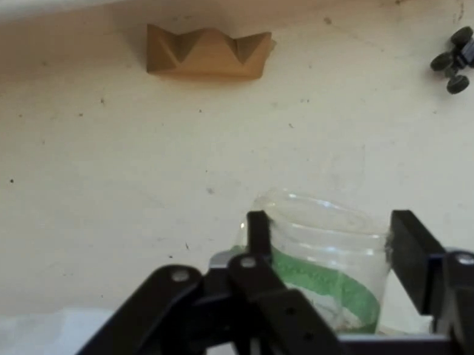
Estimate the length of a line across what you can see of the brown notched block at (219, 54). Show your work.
Real size ≈ 6.5 cm
Opposite edges: (147, 50), (267, 57)
Size in the image = √((267 - 147)² + (57 - 50)²) = 120 px
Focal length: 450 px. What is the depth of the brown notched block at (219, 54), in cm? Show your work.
Distance = focal length × real size / size in the image = 450 × 6.5 / 120 = 24.4 cm
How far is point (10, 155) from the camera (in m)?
0.232
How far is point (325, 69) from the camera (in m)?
0.270
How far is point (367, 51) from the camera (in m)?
0.277
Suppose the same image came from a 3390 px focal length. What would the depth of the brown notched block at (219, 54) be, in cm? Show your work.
Distance = focal length × real size / size in the image = 3390 × 6.5 / 120 = 183.6 cm
